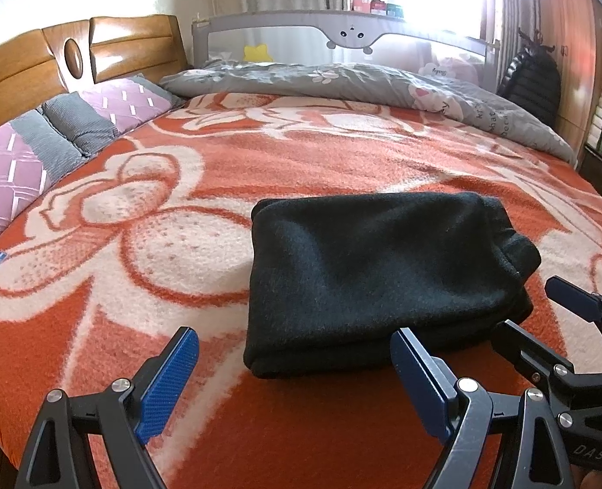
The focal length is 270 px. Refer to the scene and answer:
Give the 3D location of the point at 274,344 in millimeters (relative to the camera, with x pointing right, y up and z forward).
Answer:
(-14, -54, 137)

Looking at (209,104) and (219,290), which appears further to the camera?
(209,104)

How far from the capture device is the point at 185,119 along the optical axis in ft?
2.45

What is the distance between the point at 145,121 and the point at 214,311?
2.933 feet

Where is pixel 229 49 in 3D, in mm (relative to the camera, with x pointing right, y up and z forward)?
(-429, 1221, 1299)

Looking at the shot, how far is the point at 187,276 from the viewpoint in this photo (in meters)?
0.25

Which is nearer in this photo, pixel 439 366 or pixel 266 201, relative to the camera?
pixel 439 366

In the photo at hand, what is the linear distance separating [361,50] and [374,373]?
1631 mm

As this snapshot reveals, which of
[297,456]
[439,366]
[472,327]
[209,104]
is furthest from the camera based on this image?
[209,104]

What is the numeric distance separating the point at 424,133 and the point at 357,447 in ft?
2.38

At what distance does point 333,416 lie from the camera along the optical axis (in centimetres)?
14.5

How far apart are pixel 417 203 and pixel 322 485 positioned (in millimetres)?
219

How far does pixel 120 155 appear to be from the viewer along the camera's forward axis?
54.7 centimetres

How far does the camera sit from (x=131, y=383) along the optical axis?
63 mm

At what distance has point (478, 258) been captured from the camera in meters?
0.18

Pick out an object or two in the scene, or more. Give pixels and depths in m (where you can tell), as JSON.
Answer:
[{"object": "wooden headboard", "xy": [75, 57]}, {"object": "grey quilt", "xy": [343, 83], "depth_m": 0.800}, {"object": "orange-and-cream floral blanket", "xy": [282, 433], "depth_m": 0.136}, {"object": "grey bed rail", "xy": [343, 36], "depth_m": 1.171}, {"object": "dark jacket", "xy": [533, 87]}, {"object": "black pants", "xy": [377, 273], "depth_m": 0.175}]

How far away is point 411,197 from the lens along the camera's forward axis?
0.21 m

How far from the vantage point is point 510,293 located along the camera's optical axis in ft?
0.50
